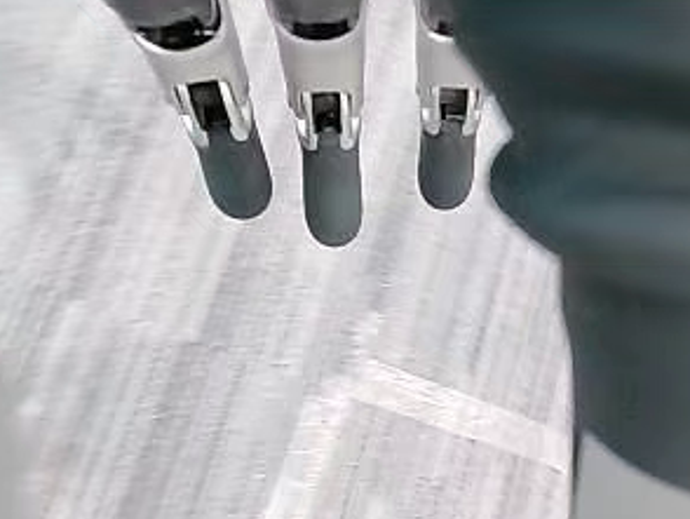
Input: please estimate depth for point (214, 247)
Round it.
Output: 55 cm
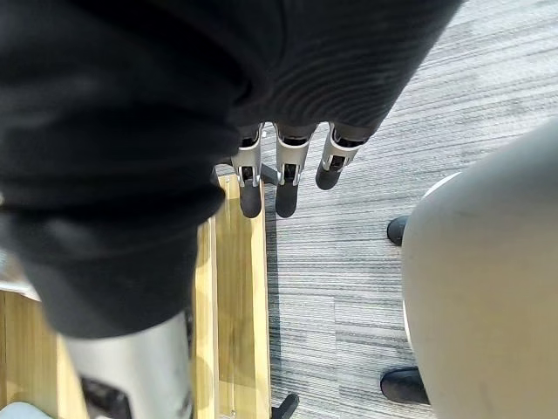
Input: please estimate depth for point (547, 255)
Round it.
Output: 9 cm
